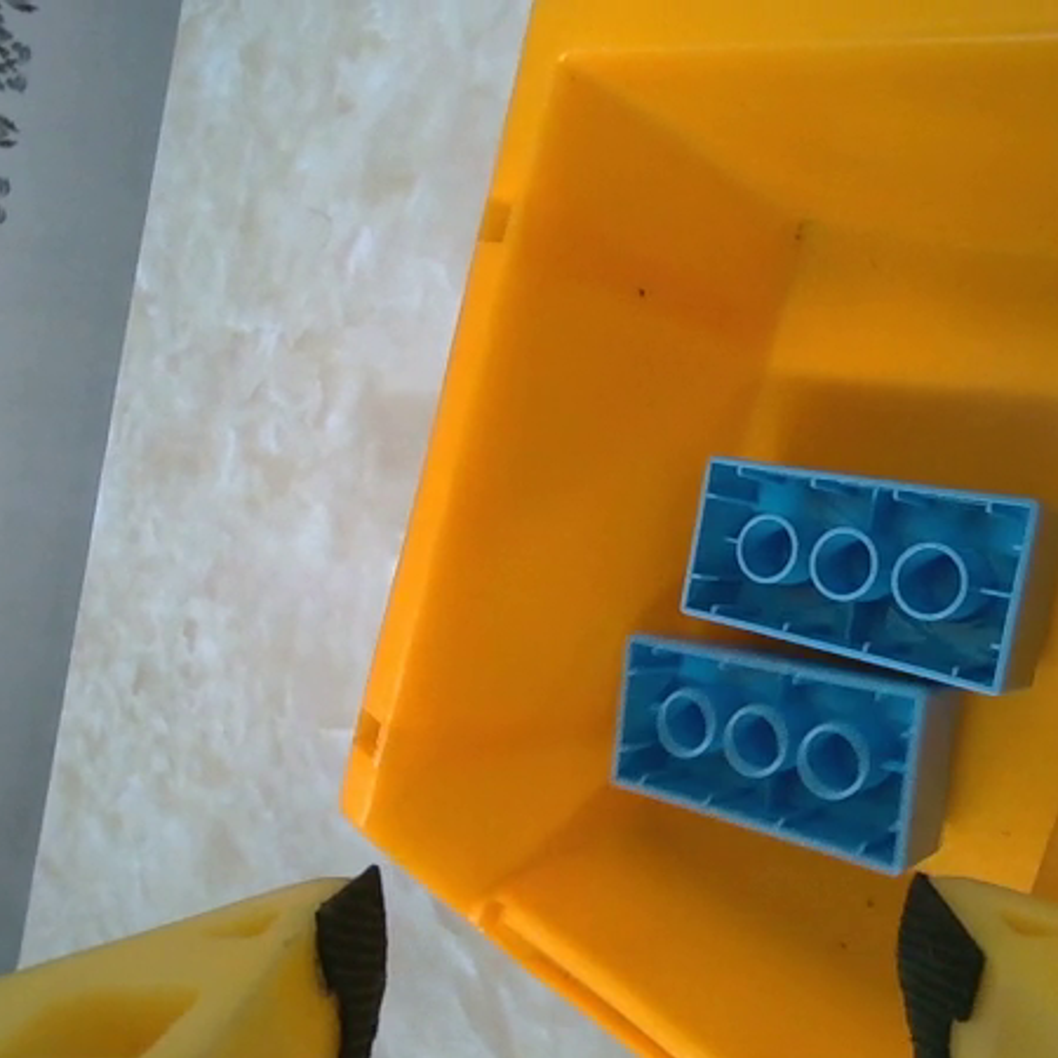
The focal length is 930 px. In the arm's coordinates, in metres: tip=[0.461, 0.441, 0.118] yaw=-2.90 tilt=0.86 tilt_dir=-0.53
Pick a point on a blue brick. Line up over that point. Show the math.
Blue brick: pixel (826, 758)
Going straight down, the gripper lands at: (984, 807)
Error right in the image: about -0.020 m
Error up in the image: about 0.010 m
Image right, in the arm's axes = (cos(yaw), sin(yaw)) = (cos(-2.90), sin(-2.90)) = (-0.971, -0.239)
Image up, in the arm's axes = (-sin(yaw), cos(yaw)) = (0.239, -0.971)
Move = error right * image right + error up * image up = -0.020 * (-0.971, -0.239) + 0.010 * (0.239, -0.971) = (0.022, -0.005) m
Target = tip + move = (0.461, 0.441) + (0.022, -0.005) = (0.483, 0.436) m
Length of the move = sqrt(0.022^2 + (-0.005)^2) = 0.023 m
Lined up before the move (within 0.02 m)? 0.023 >= 0.02, so no
